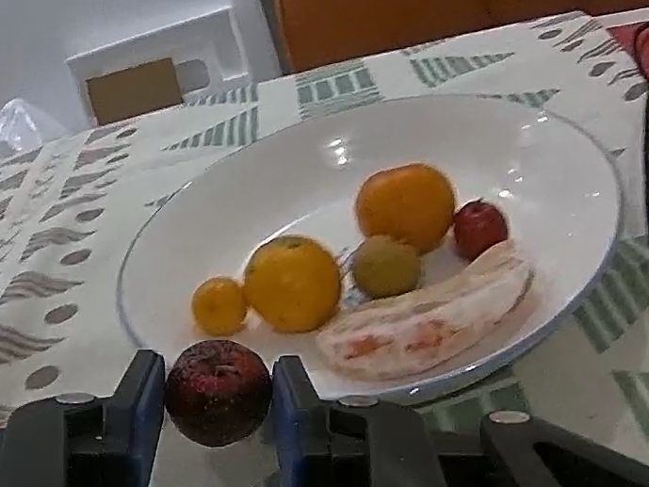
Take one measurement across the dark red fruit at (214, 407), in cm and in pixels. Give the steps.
Physical size ≈ 2.1 cm
Endpoints: (205, 446), (230, 340)
Size in pixels = √((230 − 205)² + (446 − 340)²) = 109 px
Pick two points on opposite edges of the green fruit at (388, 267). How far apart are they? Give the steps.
Physical size ≈ 2.8 cm
Endpoints: (350, 267), (421, 267)
Size in pixels = 421 − 350 = 71 px
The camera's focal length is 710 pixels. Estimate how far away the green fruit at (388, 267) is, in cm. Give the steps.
Distance from the camera = focal length × physical size ÷ size in pixels = 710 × 2.8 ÷ 71 = 28.0 cm
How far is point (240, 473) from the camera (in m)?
0.230
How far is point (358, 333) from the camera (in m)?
0.238
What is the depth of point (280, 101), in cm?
51.1
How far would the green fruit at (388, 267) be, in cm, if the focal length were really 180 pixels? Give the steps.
Distance from the camera = focal length × physical size ÷ size in pixels = 180 × 2.8 ÷ 71 = 7.1 cm
